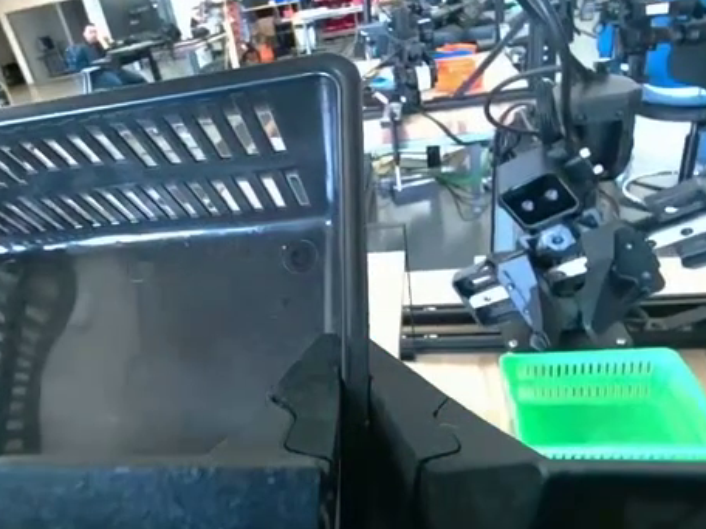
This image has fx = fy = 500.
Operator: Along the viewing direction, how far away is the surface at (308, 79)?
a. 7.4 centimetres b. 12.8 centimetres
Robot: b
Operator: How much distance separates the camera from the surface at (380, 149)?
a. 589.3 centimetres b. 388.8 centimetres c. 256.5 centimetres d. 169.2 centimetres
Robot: d
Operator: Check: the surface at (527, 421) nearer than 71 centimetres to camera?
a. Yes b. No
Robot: a
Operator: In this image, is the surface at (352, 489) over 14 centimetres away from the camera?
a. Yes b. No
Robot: b
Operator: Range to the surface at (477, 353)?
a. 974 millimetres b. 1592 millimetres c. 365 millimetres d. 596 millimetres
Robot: d
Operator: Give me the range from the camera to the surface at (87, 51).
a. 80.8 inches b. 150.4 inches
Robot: b
